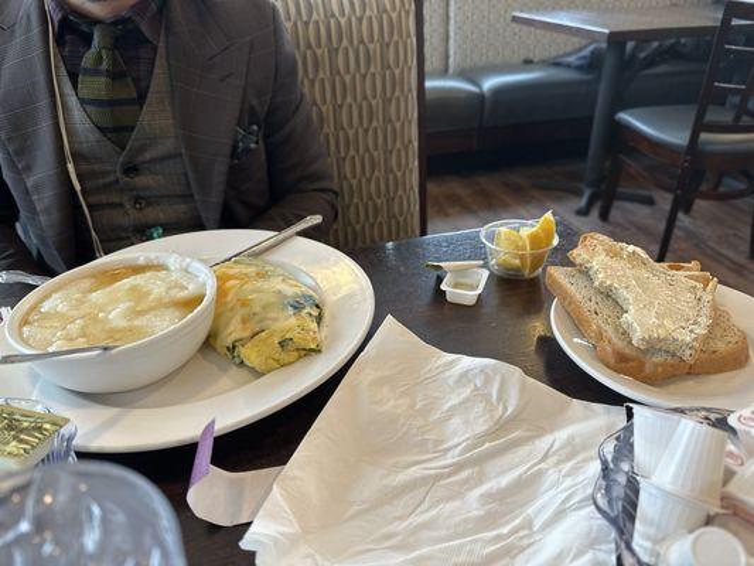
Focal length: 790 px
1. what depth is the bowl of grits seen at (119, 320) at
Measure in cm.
57.5 cm
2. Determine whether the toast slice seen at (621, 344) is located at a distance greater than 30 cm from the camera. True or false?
True
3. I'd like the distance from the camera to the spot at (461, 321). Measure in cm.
65.6 cm
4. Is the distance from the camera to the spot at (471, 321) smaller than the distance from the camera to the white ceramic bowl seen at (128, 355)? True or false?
False
